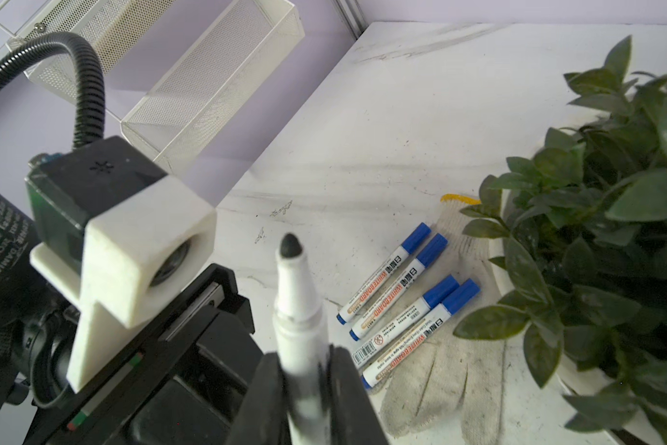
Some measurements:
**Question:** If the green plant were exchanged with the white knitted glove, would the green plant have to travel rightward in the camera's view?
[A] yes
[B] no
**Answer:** [B] no

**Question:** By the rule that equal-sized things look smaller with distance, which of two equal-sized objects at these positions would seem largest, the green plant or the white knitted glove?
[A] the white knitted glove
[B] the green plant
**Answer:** [B] the green plant

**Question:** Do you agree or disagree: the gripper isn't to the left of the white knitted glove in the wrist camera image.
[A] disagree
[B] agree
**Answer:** [A] disagree

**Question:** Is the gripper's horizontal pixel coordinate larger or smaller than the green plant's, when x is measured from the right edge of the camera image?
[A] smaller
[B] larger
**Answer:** [B] larger

